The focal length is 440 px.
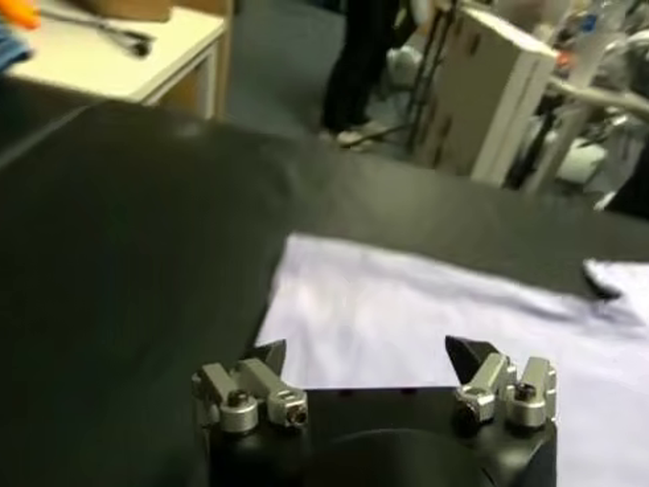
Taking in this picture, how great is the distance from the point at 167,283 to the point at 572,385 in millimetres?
324

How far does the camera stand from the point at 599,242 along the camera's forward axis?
0.543 metres

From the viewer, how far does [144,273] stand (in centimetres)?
33.4

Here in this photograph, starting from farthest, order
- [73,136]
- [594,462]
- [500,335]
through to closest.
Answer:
[73,136] → [500,335] → [594,462]

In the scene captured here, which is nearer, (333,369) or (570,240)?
(333,369)

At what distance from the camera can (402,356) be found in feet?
1.043

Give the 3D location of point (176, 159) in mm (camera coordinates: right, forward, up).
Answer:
(-155, 468, 88)

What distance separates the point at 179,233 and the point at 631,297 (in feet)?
1.519

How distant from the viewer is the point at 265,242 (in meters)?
0.394

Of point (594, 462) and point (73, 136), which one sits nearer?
point (594, 462)

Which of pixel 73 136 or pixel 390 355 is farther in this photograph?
pixel 73 136

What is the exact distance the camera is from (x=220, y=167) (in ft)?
1.563

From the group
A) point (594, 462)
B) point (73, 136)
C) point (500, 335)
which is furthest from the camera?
point (73, 136)

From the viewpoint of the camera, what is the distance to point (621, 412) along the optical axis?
31.8 centimetres

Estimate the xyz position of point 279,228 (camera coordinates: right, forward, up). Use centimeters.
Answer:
(-4.2, 41.5, 1.4)

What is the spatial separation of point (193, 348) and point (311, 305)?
92 mm

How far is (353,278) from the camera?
375 millimetres

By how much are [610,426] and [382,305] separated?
0.625 ft

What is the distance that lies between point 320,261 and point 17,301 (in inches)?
8.57

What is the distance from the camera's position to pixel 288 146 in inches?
21.72

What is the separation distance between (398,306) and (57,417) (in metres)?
0.241

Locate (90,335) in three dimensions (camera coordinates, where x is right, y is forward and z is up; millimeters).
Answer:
(-147, 283, -58)

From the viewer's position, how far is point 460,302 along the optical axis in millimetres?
384
